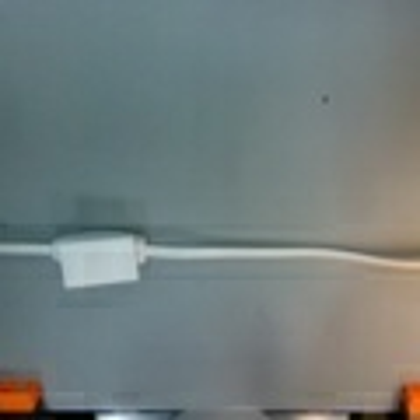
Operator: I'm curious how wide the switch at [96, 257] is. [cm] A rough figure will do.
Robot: ~3 cm
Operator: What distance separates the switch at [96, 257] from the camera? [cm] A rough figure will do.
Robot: ~32 cm
